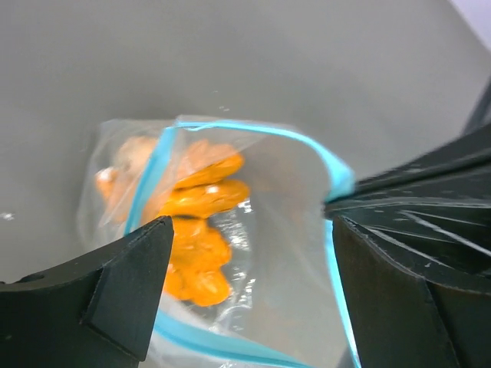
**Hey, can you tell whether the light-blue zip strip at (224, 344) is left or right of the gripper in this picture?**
left

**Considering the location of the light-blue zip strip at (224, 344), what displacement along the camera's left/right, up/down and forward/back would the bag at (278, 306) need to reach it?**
left: 1.9 inches, down: 0.9 inches, back: 0.9 inches

